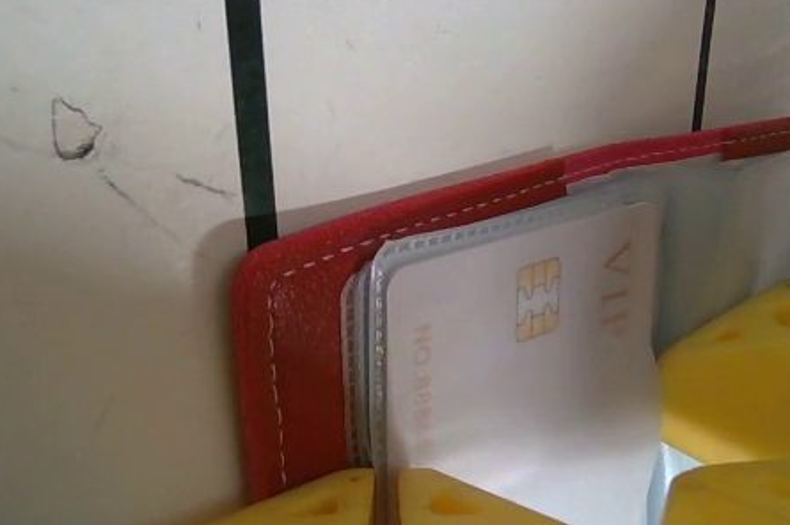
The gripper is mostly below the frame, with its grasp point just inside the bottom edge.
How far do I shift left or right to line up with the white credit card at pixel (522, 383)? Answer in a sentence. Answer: Measured left/right from the fingertips, the white credit card at pixel (522, 383) sits 2.1 centimeters right.
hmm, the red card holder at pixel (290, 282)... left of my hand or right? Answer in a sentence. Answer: For alignment with the red card holder at pixel (290, 282), the direction of travel is left.
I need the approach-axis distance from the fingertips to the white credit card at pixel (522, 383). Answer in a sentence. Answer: The along-axis distance from the fingertips to the white credit card at pixel (522, 383) works out to 1.5 centimeters.
